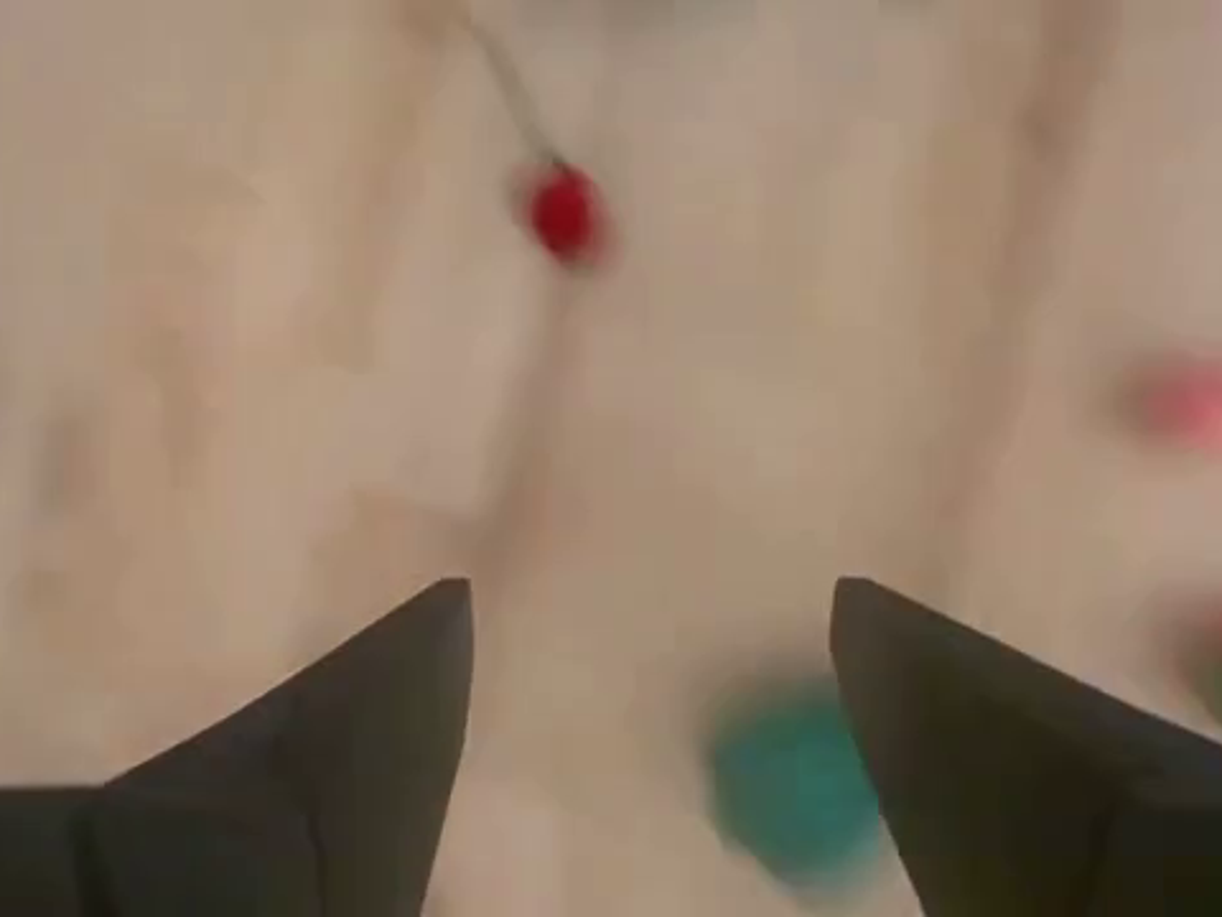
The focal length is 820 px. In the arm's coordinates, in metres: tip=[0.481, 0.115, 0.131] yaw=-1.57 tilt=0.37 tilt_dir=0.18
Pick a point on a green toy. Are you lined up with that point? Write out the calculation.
Green toy: at (793, 798)
Going straight down, the gripper lands at: (651, 525)
Offset right in the image ≈ 0.035 m
Offset up in the image ≈ -0.066 m
Image right, in the arm's axes = (cos(yaw), sin(yaw)) = (cos(-1.57), sin(-1.57)) = (0.001, -1.000)
Image up, in the arm's axes = (-sin(yaw), cos(yaw)) = (1.000, 0.001)
Move = offset right · image right + offset up · image up = 0.035 · (0.001, -1.000) + (-0.066) · (1.000, 0.001) = (-0.066, -0.035) m
Target = tip + move = (0.481, 0.115) + (-0.066, -0.035) = (0.415, 0.080) m
Distance to move = √((-0.066)² + (-0.035)²) = 0.075 m
Lined up (within 0.02 m)? 0.075 ≥ 0.02, so no
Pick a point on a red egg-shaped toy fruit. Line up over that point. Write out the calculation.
Red egg-shaped toy fruit: at (561, 194)
Going straight down, the gripper lands at: (651, 525)
Offset right in the image ≈ -0.028 m
Offset up in the image ≈ 0.097 m
Image right, in the arm's axes = (cos(yaw), sin(yaw)) = (cos(-1.57), sin(-1.57)) = (0.001, -1.000)
Image up, in the arm's axes = (-sin(yaw), cos(yaw)) = (1.000, 0.001)
Move = offset right · image right + offset up · image up = -0.028 · (0.001, -1.000) + 0.097 · (1.000, 0.001) = (0.097, 0.028) m
Target = tip + move = (0.481, 0.115) + (0.097, 0.028) = (0.578, 0.143) m
Distance to move = √(0.097² + 0.028²) = 0.101 m
Lined up already (within 0.02 m)? 0.101 ≥ 0.02, so no
